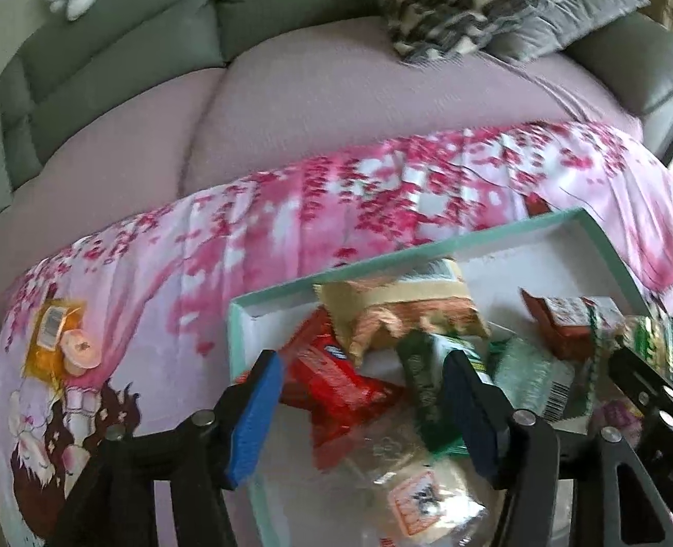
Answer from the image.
Camera-to-point (469,148) range, in centimetres? Roughly is fine. Don't use digits.
twenty-nine centimetres
Point (569,270) to point (381,147), how far, in centimetres? Roughly is fine. Don't use digits.
twenty-two centimetres
camera-to-point (429,75) minus camera-to-point (569,270), in centimetres? Roughly is fine. Don't use digits.
sixteen centimetres
